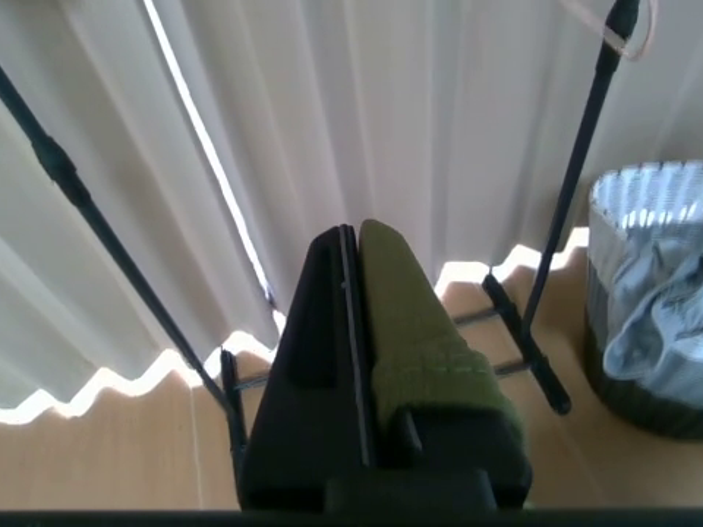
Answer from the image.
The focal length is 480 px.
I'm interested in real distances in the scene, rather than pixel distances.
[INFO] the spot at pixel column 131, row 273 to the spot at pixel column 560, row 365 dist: 38 in
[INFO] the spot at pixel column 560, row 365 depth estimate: 46 in
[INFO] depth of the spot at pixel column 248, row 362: 50 in
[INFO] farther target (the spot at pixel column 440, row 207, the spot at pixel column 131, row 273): the spot at pixel column 440, row 207
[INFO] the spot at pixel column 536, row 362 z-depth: 46 in
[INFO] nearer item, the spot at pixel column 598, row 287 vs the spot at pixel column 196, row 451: the spot at pixel column 598, row 287
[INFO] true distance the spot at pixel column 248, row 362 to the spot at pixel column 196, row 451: 10 in
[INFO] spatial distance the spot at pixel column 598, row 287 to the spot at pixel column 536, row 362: 11 in
